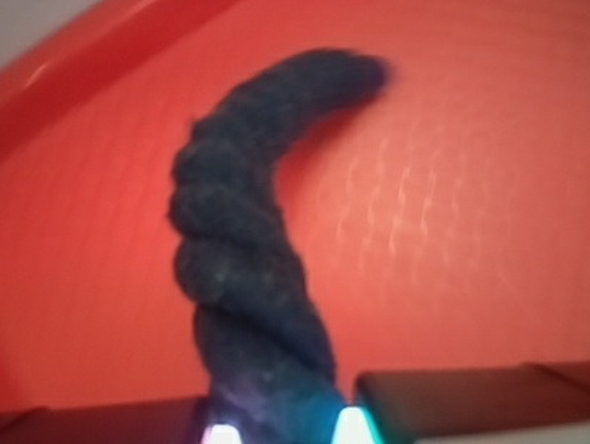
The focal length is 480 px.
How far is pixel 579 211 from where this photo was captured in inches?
5.89

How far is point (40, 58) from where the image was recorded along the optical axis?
16.1cm

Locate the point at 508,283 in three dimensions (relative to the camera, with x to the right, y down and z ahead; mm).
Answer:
(68, 19, 148)

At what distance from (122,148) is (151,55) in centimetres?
3.4

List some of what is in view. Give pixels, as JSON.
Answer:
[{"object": "rope", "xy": [247, 267]}]

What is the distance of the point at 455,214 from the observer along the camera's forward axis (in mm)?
152

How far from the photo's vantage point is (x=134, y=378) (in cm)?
15.2

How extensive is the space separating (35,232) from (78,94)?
0.165 ft

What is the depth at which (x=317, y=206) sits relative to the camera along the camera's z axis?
0.508ft

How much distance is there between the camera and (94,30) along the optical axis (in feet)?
0.529

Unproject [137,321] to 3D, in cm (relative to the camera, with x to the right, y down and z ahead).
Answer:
(-5.2, 3.3, 15.5)

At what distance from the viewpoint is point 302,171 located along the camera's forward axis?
157mm

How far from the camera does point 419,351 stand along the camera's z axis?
0.147 meters

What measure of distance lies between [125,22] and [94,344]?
110 millimetres

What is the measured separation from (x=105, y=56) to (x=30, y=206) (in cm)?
5.8
